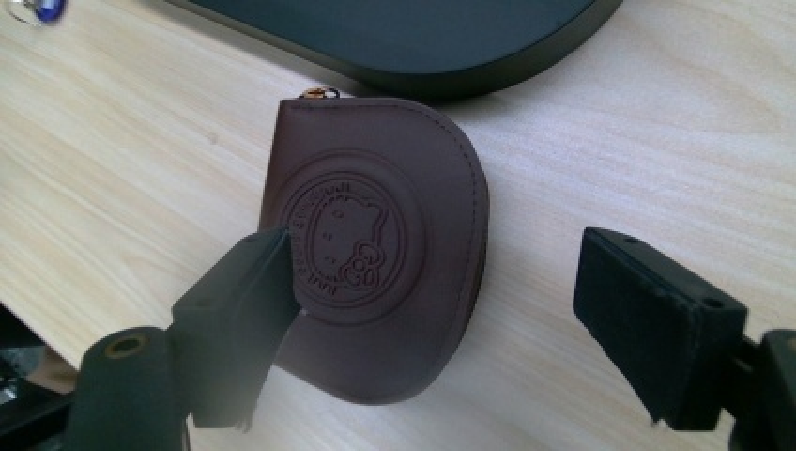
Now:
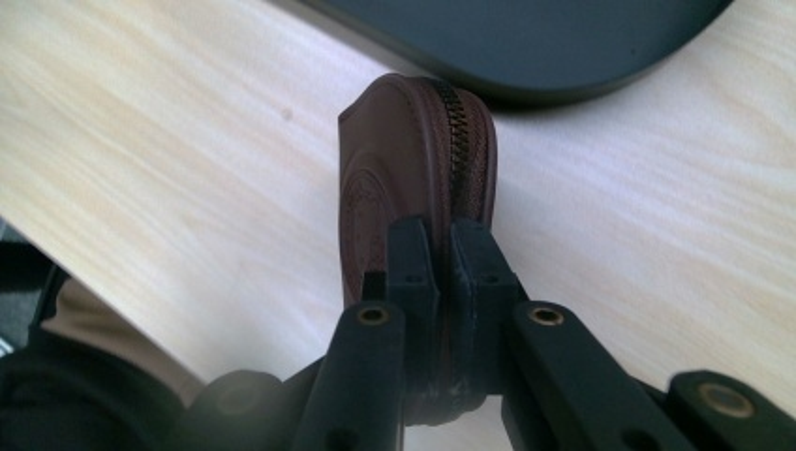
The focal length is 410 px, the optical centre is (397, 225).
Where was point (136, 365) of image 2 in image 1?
hidden
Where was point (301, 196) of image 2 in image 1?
[229, 221]
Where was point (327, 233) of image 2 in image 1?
hidden
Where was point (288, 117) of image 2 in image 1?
[214, 140]
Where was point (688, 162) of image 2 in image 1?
[638, 140]
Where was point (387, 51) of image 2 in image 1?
[303, 60]
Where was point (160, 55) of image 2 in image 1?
[97, 93]
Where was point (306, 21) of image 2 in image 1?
[226, 41]
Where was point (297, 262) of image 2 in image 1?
hidden
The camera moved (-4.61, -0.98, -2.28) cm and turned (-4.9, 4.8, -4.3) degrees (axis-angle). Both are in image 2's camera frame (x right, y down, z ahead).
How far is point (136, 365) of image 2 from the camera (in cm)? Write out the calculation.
Match in image 1: hidden, so can't triangulate
Depth ≈ 29.9 cm
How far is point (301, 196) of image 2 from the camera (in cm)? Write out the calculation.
Match in image 1: (229, 221)
Lens distortion: small
With the camera's turn undone = (229, 221) rotated by (4.9, -4.8, 4.3) degrees = (188, 170)
Disparity in x = 188 - 301 = -113 px
Pixels from centre = 188 - 397 = -209 px
Depth = (focal length · move right - pixels from centre · move ahead) / disparity = (410 · (-4.61) - (-209) · (-2.28)) / (-113) = (-1890.1 - 476.52) / (-113) = -2366.62 / (-113) = 20.9 cm
